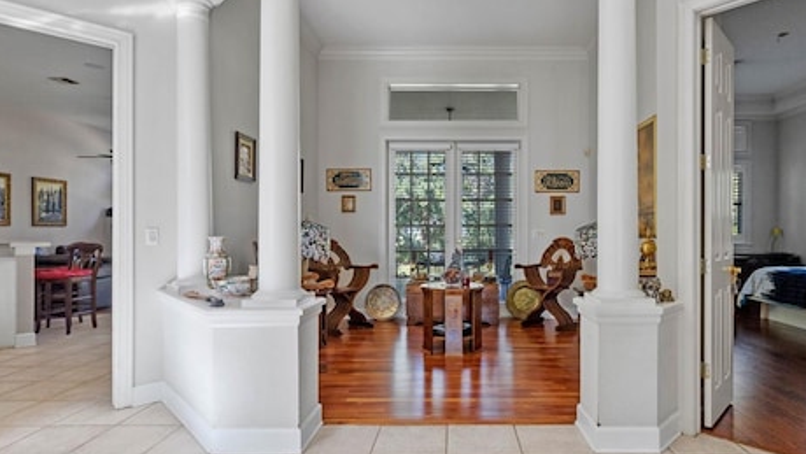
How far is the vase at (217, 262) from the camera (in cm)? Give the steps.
Edge pixels: (217, 235), (217, 288)
Physical size ≈ 33.6 cm
Size in the image = 288 - 235 = 53 px
Focal length ≈ 520 px
Distance from the camera = focal length × physical size / size in the image = 520 × 33.6 / 53 = 329.7 cm
